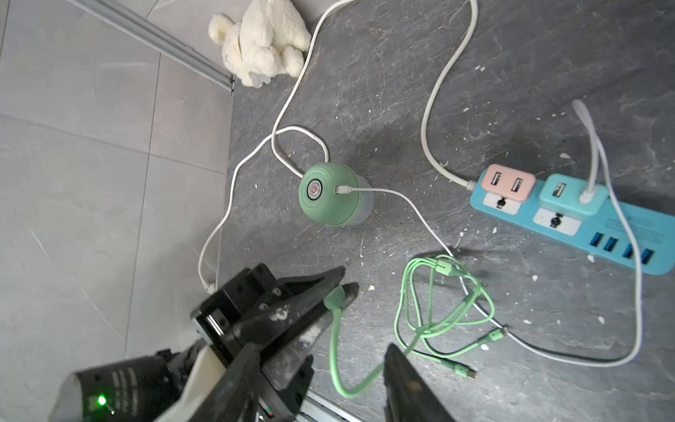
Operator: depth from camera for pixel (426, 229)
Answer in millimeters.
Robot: 370mm
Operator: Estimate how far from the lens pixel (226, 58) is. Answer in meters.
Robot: 0.577m
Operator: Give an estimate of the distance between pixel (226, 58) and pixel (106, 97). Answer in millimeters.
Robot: 290mm
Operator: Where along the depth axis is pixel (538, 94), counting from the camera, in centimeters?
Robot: 31.5cm
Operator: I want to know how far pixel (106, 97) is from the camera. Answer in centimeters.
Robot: 54.9cm
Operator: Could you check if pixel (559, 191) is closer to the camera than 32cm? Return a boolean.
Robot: true
